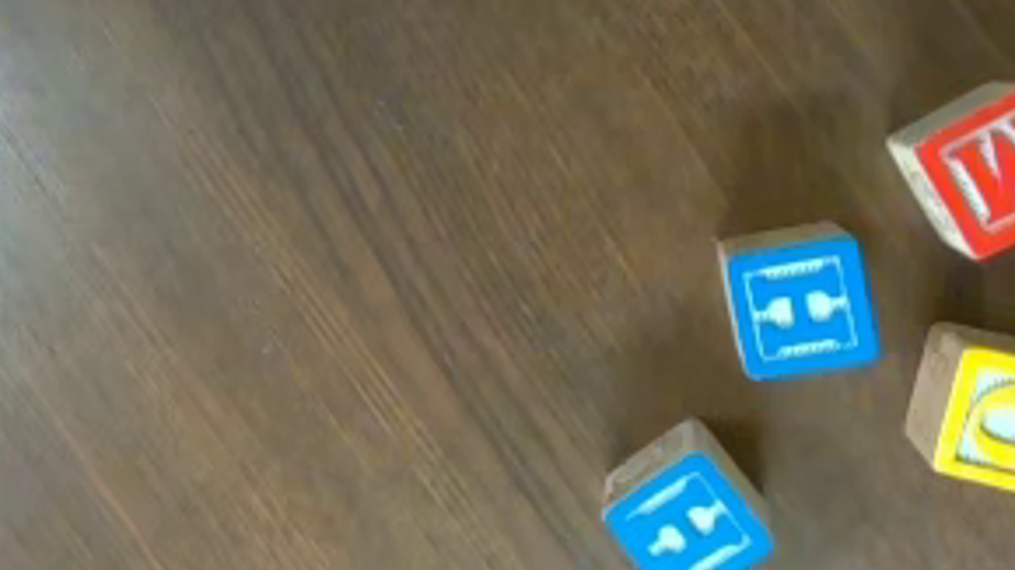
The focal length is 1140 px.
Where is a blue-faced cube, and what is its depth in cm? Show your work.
Position in the image: (796, 281)
Opposite edges: (787, 232), (812, 374)
Apparent size = √((812 − 787)² + (374 − 232)²) = 144 px
Actual size ≈ 3.3 cm
Depth = focal length × actual size ÷ apparent size = 1140 × 3.3 ÷ 144 = 26.1 cm
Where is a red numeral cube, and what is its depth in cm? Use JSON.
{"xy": [988, 162], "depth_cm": 25.1}
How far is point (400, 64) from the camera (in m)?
0.310
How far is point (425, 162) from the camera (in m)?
0.311
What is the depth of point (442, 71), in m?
0.307
